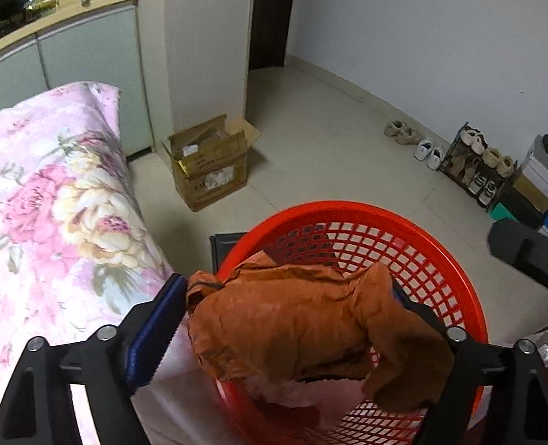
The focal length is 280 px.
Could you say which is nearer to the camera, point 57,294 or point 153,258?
point 57,294

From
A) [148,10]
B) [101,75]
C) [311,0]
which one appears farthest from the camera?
[311,0]

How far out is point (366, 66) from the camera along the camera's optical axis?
161.5 centimetres

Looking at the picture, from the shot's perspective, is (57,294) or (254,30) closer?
(57,294)

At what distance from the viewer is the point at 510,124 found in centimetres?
105.5

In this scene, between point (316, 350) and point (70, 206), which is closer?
point (316, 350)

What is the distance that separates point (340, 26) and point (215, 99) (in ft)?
4.297

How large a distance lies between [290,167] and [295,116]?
1.573 feet

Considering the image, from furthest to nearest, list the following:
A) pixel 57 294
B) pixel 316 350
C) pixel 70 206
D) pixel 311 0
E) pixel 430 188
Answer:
pixel 311 0 → pixel 430 188 → pixel 70 206 → pixel 57 294 → pixel 316 350

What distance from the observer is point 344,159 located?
1328mm

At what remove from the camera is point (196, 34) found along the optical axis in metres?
0.687

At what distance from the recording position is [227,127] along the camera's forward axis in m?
1.030

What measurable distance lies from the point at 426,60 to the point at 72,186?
5.908 feet

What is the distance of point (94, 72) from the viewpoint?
0.747 m

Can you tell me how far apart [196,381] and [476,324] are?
0.201 metres

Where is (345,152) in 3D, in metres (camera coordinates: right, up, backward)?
(0.370, 0.362, -1.371)

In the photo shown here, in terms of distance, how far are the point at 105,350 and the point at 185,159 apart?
2.841 feet

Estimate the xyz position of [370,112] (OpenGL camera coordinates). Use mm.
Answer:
(659, 742, -1693)

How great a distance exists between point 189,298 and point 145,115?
1.180 m

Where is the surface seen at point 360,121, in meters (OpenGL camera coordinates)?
(0.540, 0.629, -1.592)

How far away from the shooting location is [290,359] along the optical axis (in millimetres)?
86

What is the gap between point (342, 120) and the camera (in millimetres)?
1571

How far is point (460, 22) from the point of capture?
0.953 meters
